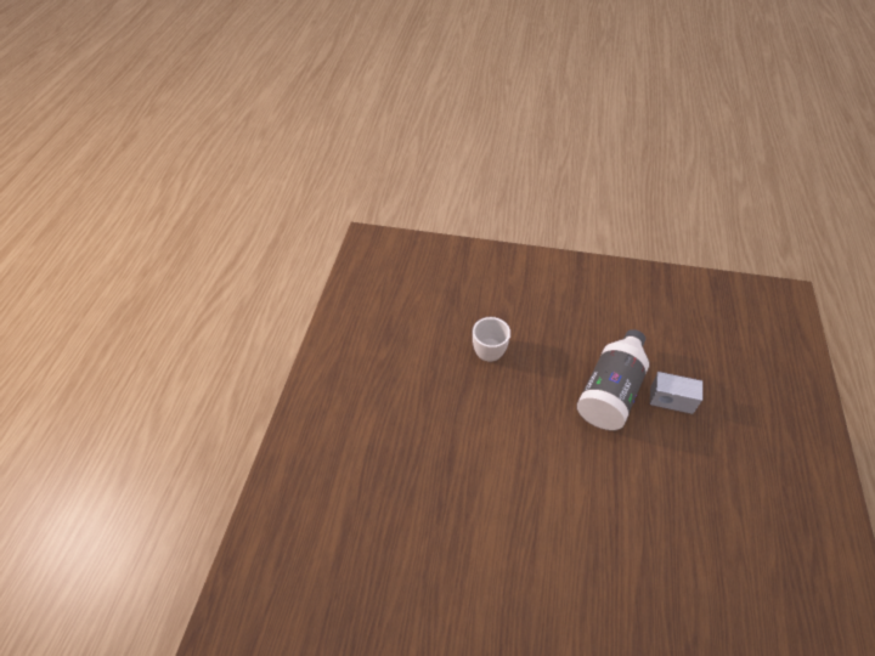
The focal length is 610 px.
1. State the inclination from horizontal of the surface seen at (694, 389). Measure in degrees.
approximately 0 deg
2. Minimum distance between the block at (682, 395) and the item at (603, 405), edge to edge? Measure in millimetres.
approximately 14 mm
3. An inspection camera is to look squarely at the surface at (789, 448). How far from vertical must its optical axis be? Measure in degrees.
approximately 0 deg
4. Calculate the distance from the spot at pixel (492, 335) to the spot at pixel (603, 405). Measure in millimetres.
approximately 213 mm
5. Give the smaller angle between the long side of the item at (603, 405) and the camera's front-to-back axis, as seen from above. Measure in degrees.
approximately 30 deg
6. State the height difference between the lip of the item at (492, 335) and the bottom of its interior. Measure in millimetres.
approximately 44 mm
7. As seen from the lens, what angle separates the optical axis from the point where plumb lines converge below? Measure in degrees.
approximately 37 deg
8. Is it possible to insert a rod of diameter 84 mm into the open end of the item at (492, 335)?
no
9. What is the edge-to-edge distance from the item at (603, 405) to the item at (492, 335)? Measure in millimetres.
approximately 130 mm
